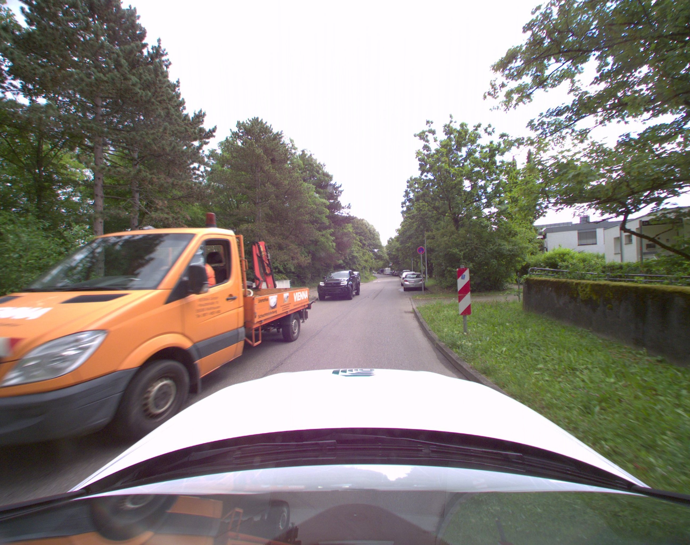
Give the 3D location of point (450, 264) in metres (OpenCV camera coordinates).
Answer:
(5.81, -0.34, 14.96)

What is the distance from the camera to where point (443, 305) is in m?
9.52

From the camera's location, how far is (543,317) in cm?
643

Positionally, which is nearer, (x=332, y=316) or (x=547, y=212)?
(x=547, y=212)

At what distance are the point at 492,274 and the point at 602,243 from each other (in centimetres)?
2141

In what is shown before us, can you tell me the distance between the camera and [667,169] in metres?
4.78

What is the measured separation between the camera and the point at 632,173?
440cm

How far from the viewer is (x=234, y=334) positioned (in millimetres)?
3793

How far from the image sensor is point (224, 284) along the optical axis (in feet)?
10.8

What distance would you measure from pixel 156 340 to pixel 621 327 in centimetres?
676

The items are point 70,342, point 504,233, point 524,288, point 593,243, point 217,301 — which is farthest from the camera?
point 593,243

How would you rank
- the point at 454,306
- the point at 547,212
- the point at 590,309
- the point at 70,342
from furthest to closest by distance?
1. the point at 454,306
2. the point at 547,212
3. the point at 590,309
4. the point at 70,342

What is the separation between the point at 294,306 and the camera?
5.84m

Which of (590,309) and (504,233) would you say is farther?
(504,233)

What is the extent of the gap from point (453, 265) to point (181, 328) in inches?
582

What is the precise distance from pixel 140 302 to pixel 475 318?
6.59 m

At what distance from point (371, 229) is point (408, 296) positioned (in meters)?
64.7

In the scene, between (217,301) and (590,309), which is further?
(590,309)

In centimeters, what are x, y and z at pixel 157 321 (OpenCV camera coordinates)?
(-195, 50, 261)

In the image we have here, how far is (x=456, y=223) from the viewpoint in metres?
17.9

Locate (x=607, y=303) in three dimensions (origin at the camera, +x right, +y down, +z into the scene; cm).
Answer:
(463, 58, 463)

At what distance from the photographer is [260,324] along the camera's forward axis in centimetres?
451

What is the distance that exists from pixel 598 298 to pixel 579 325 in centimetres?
72
